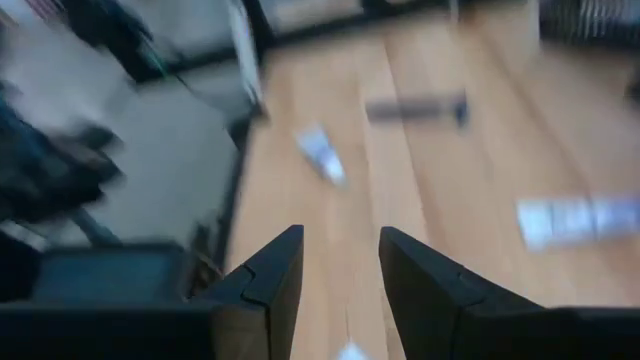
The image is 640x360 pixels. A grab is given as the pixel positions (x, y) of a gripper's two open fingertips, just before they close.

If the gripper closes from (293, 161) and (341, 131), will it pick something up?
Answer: Yes

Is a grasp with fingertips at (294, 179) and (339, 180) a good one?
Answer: No

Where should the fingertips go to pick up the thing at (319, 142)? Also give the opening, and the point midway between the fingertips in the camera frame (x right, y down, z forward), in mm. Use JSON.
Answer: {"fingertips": [[297, 165], [347, 147]], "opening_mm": 60, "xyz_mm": [5, -28, 367]}

